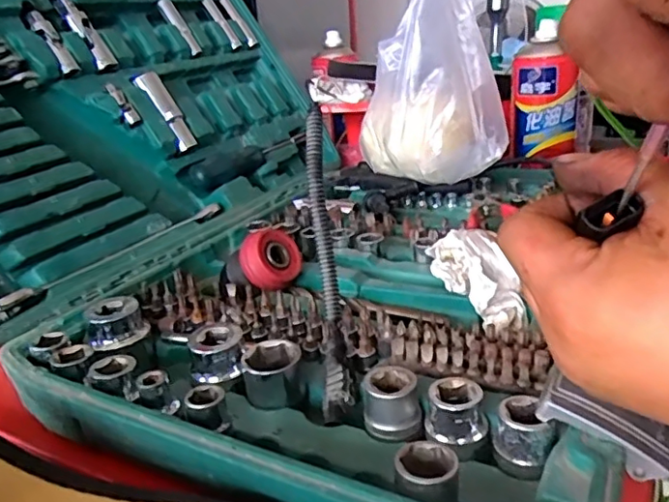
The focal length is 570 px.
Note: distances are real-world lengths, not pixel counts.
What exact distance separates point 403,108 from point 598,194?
28.3 centimetres

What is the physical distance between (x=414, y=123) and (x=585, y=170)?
0.856 ft

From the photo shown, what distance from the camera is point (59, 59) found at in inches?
18.31

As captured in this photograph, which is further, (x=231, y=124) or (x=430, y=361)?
(x=231, y=124)

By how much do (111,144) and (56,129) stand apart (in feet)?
0.154

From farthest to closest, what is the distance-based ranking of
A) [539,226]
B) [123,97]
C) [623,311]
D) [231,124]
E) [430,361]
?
[231,124], [123,97], [430,361], [539,226], [623,311]

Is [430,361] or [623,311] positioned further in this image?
[430,361]

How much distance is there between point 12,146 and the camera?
0.406 m

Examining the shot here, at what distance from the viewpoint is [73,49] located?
0.475 metres

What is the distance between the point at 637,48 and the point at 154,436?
229 mm

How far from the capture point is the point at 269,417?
0.286m

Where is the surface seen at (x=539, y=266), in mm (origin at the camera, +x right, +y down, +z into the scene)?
(71, 5, 199)

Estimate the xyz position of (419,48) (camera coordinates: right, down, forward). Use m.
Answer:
(0.067, -0.160, 0.454)

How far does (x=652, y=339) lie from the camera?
175 mm

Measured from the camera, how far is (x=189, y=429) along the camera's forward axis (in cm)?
24.2

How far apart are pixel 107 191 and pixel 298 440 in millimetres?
278

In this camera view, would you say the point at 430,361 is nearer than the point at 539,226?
No

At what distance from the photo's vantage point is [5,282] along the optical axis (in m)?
0.383

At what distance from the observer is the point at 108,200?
0.445 meters

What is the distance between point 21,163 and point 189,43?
9.63 inches

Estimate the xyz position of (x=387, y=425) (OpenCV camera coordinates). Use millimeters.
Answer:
(24, 80, 262)

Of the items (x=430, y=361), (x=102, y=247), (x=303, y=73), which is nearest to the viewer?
(x=430, y=361)

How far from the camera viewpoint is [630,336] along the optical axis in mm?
177
